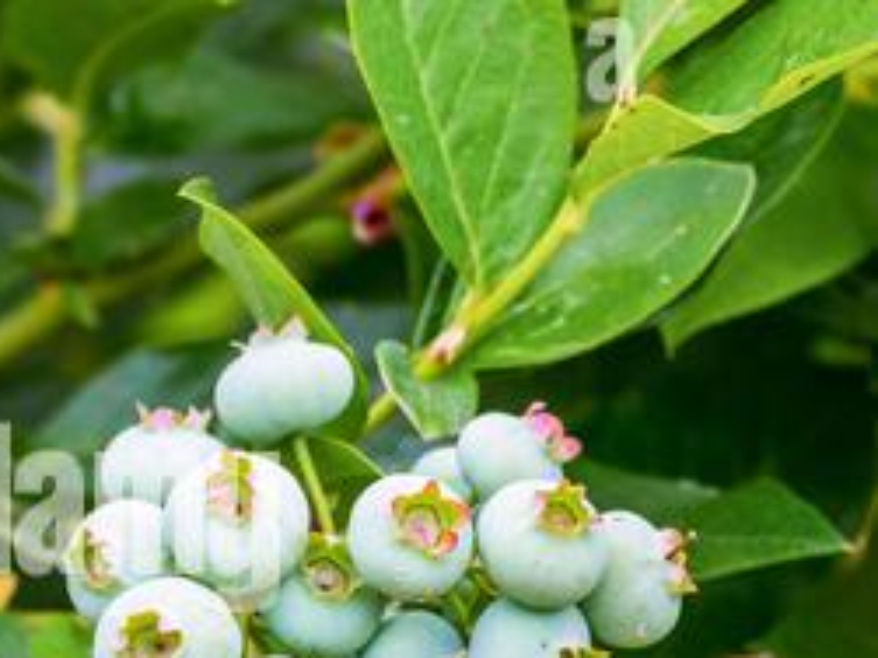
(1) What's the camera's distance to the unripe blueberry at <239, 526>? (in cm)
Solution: 29.5
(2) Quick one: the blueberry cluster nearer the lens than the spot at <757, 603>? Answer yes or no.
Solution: Yes.
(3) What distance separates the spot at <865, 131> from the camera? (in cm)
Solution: 36.8
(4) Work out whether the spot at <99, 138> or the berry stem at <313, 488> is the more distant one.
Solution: spot at <99, 138>
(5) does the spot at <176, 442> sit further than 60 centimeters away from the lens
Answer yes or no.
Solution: No.
